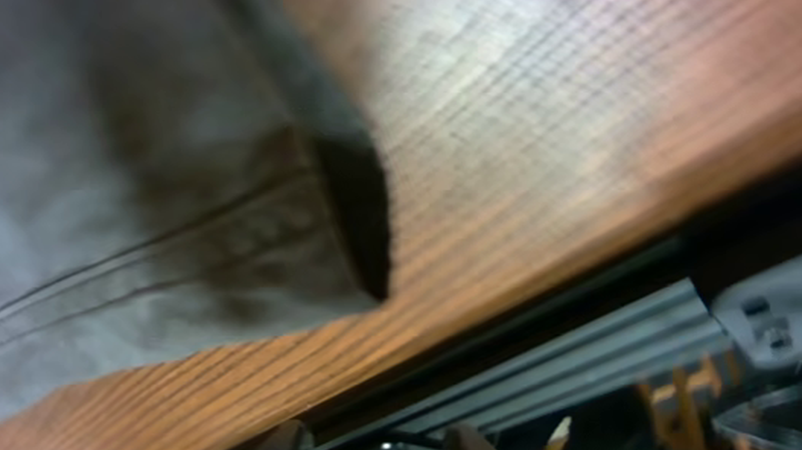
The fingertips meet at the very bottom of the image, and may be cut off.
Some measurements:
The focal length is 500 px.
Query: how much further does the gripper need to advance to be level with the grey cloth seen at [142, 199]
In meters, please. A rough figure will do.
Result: 0.04
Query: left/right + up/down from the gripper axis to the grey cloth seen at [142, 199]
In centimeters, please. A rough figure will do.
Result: 5 to the left / 4 up
